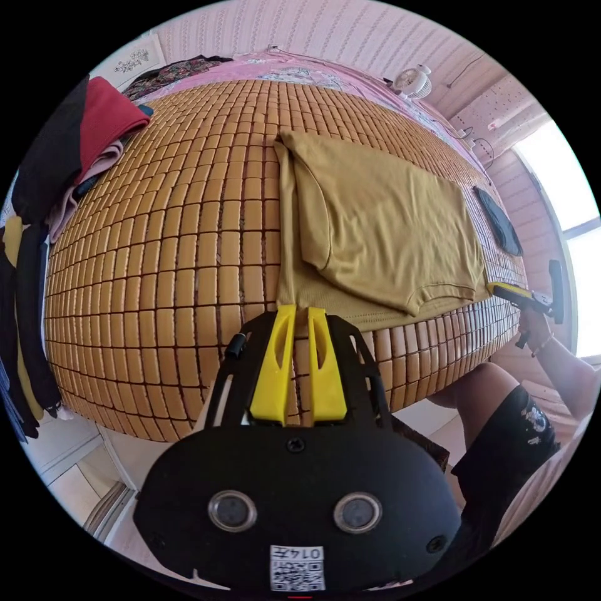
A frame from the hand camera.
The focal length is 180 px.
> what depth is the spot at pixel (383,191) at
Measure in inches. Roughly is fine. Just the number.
9
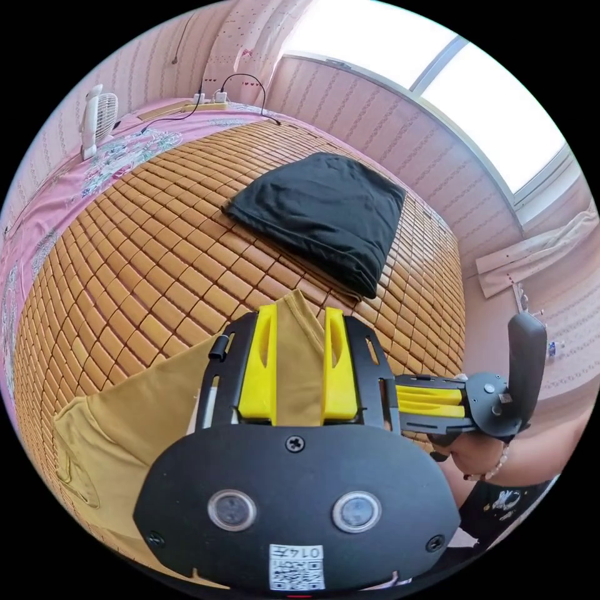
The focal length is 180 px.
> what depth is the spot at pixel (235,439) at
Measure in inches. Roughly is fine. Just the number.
2
